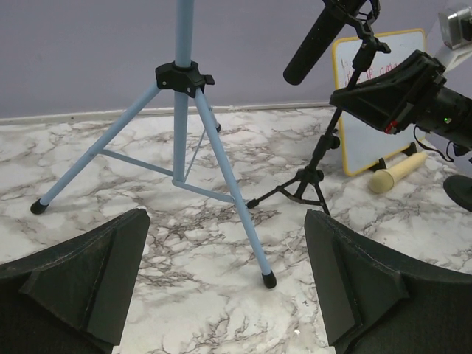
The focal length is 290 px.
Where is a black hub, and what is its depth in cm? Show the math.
Pixel: (182, 76)
Opposite edges: (155, 69), (210, 84)
Apparent span = √((210 - 155)² + (84 - 69)²) = 57 px
Real span ≈ 6.8 cm
Distance from the camera = focal length · real span / apparent span = 290 · 6.8 / 57 = 34.6 cm
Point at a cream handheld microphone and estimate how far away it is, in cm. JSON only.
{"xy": [398, 171], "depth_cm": 63.5}
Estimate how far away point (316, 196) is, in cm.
59.6
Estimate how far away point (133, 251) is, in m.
0.130
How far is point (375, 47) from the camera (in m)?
0.357
